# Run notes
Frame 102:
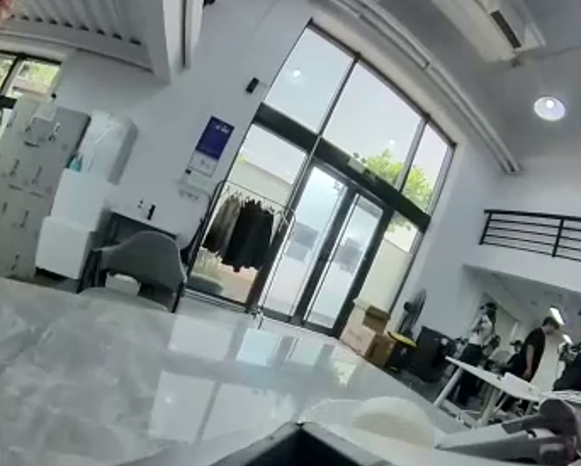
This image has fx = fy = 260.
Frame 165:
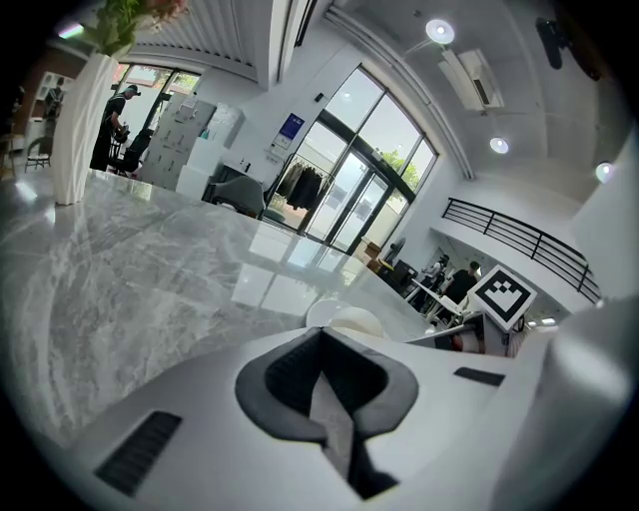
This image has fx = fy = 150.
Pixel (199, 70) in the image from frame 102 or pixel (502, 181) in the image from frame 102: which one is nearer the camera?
pixel (199, 70) in the image from frame 102

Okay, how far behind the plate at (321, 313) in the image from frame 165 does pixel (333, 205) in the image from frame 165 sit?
3.25 m

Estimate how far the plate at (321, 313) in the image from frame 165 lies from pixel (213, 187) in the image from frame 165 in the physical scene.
1.34 m

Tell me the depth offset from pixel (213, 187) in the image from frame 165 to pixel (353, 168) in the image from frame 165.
2.18 m

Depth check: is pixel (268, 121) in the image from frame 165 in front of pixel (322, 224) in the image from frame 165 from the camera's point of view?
yes

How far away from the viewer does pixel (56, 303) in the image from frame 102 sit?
0.32 m

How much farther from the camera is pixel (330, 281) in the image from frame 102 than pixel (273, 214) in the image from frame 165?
0.69 m

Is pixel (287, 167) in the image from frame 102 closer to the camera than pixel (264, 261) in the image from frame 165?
no

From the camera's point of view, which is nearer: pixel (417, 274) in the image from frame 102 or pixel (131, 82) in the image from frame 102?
pixel (131, 82) in the image from frame 102

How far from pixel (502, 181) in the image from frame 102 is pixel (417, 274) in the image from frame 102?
2.99 m

